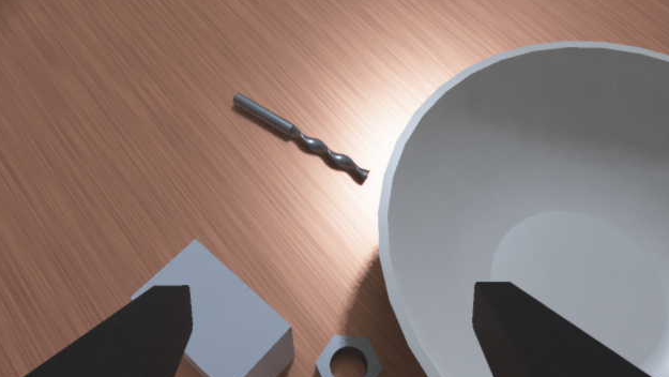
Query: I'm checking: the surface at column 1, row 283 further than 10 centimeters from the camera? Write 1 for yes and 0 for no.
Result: 1
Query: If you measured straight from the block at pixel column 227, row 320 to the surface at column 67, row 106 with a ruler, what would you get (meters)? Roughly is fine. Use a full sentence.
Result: distance from the block at pixel column 227, row 320 to the surface at column 67, row 106 is roughly 0.14 meters
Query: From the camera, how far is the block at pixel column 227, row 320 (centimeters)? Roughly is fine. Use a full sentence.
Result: The depth of the block at pixel column 227, row 320 is 17 centimeters.
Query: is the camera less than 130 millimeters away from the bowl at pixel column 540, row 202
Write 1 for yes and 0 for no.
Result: 0
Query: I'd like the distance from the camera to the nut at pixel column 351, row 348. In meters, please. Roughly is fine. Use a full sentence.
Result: The camera is separated from the nut at pixel column 351, row 348 by 0.20 meters.
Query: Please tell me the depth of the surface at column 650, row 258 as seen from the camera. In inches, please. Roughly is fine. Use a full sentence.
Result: The distance from the camera to the surface at column 650, row 258 is 9 inches.
